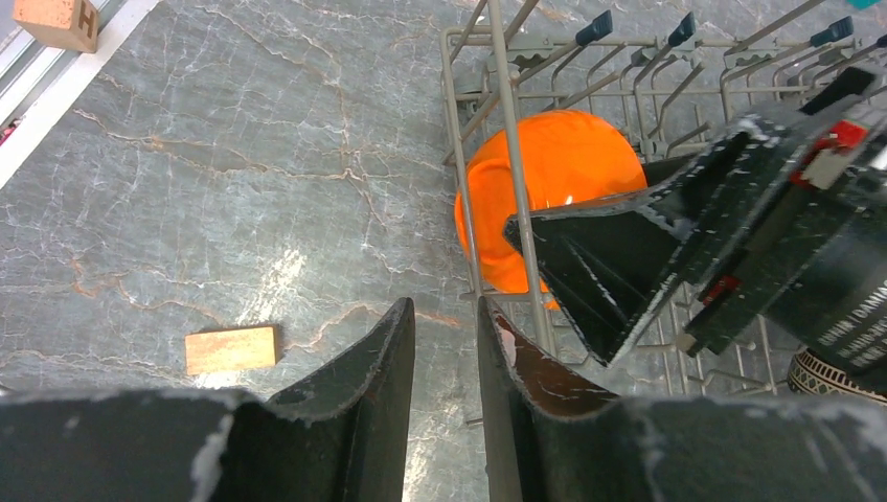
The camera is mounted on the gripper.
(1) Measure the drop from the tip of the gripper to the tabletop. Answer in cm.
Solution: 17.7 cm
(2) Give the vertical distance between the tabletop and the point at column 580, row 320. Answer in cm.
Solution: 16.0 cm
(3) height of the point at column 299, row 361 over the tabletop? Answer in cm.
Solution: 0.0 cm
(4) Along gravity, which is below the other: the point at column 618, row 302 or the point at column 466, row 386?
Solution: the point at column 466, row 386
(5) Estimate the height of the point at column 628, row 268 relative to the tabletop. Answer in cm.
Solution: 18.3 cm
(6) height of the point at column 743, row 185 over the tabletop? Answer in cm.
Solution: 23.4 cm
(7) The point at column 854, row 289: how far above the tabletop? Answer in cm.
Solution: 22.4 cm
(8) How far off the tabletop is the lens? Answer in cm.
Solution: 32.3 cm
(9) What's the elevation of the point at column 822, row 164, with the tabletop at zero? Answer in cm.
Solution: 23.8 cm
